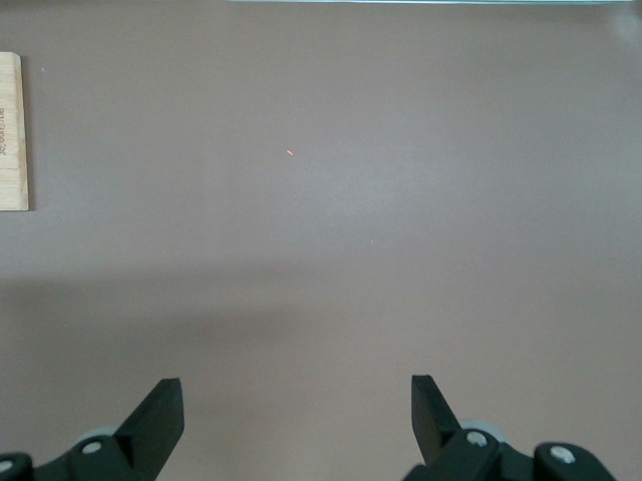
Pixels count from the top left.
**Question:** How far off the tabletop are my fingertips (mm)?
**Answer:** approximately 468 mm

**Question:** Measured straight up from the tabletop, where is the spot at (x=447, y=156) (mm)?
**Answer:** approximately 0 mm

